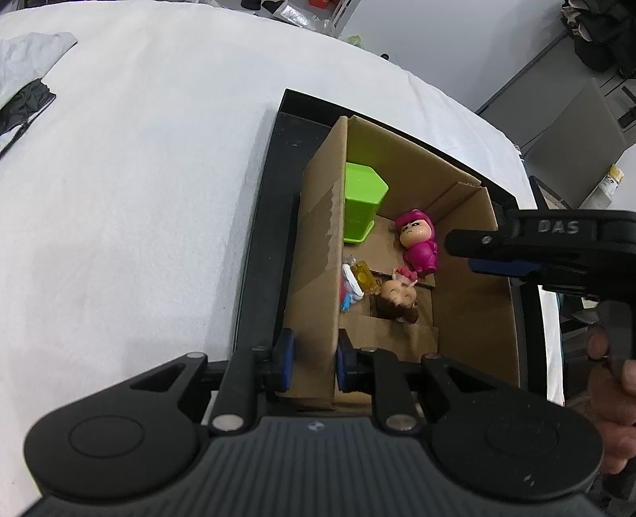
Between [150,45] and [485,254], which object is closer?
[485,254]

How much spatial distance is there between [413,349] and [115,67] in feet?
1.589

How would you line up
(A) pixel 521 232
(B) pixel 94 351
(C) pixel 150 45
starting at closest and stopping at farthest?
(A) pixel 521 232, (B) pixel 94 351, (C) pixel 150 45

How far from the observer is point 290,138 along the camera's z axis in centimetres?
30.8

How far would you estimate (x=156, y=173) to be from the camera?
23.6 cm

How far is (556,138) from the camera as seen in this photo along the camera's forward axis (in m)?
0.571

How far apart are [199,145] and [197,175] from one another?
0.038 m

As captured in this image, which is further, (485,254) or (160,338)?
(160,338)

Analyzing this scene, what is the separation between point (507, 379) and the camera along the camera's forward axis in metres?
0.170

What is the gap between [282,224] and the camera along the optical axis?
0.264 metres

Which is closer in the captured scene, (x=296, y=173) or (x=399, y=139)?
(x=399, y=139)

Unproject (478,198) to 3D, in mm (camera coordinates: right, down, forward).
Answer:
(147, -62, 237)

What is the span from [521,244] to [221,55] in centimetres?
42.3

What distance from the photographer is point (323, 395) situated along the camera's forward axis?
12.3 centimetres

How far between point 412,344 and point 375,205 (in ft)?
0.390

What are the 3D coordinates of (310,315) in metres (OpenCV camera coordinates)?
(-0.003, 0.026, 0.157)

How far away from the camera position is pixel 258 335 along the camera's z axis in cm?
22.0

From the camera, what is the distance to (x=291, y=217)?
270 millimetres

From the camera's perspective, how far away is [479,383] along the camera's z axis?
0.244 ft

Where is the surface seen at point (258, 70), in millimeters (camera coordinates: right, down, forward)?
(-79, -265, 336)

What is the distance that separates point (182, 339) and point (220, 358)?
31mm

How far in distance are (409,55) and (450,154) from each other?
118.7 centimetres

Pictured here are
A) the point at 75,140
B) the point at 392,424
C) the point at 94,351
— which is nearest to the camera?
the point at 392,424
